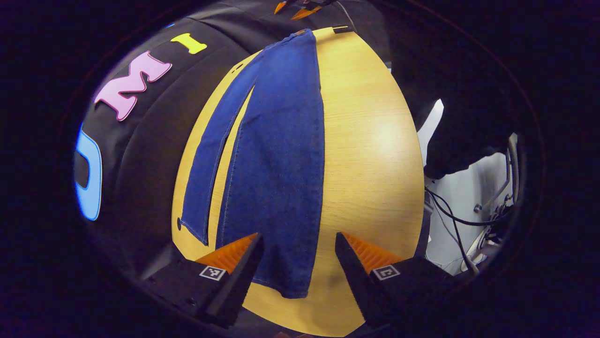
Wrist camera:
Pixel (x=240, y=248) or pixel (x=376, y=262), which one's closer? pixel (x=376, y=262)
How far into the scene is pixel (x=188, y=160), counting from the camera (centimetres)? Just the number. 44.5
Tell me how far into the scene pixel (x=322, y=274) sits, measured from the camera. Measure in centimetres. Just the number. 13.7
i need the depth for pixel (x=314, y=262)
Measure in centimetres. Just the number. 14.6
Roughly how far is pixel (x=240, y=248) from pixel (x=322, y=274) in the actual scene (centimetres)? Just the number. 10.5
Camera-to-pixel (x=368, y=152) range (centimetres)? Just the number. 15.6
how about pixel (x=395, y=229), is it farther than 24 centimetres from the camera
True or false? false
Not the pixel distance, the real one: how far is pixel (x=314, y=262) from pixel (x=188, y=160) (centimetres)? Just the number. 55.0
